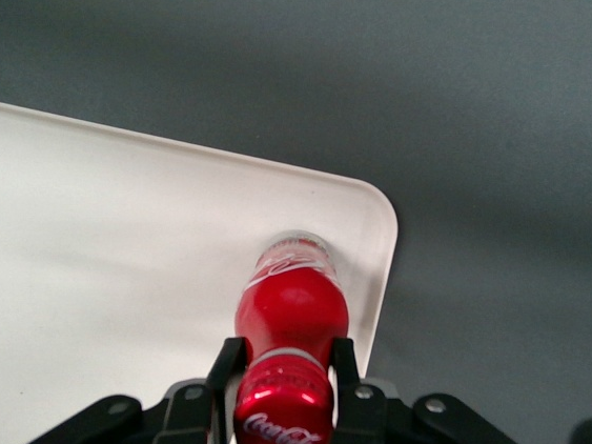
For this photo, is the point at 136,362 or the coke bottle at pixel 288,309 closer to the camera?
The coke bottle at pixel 288,309
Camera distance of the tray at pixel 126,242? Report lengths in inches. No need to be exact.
11 inches
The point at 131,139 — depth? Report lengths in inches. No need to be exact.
11 inches
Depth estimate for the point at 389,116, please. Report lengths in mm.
280 millimeters
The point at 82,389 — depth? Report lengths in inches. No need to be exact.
12 inches
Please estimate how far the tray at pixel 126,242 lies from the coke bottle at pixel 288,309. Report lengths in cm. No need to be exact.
18 centimeters
